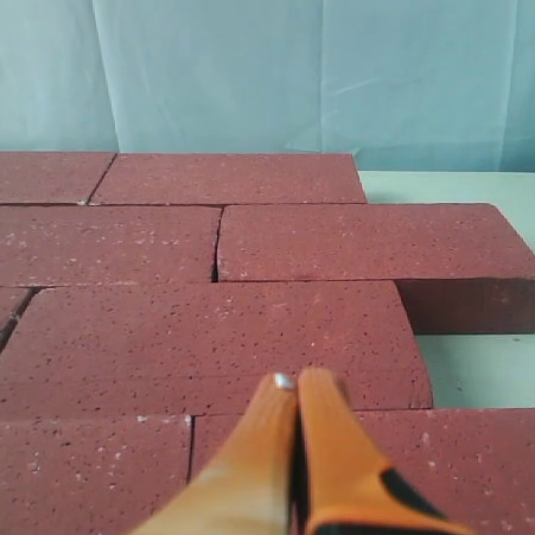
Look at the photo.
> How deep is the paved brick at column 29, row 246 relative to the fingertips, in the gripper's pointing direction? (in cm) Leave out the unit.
30.8
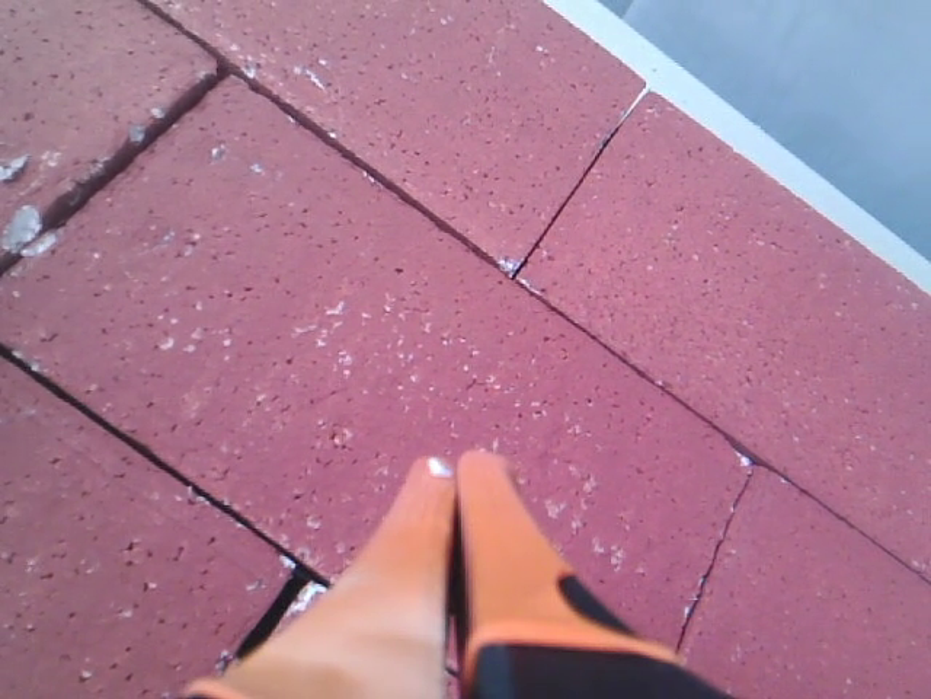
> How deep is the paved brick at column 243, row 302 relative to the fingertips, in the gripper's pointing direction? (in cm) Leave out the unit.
11.5
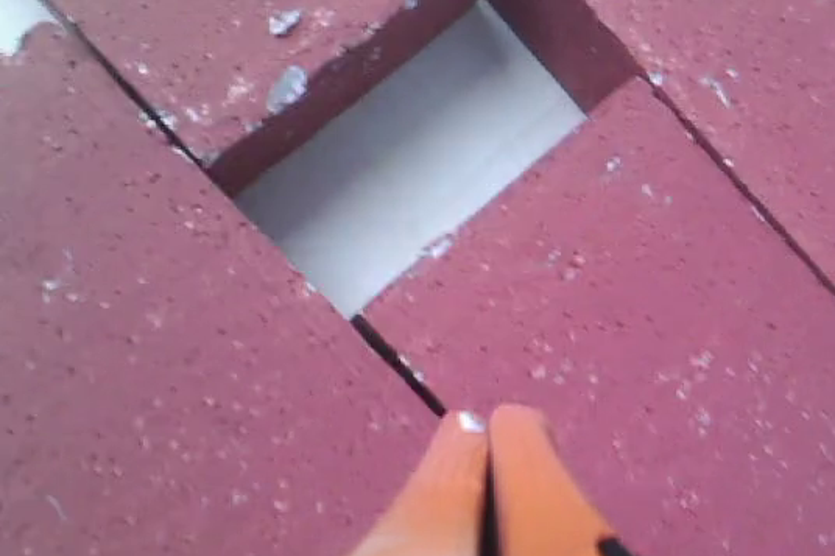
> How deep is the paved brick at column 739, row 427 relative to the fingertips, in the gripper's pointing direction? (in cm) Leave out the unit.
10.0
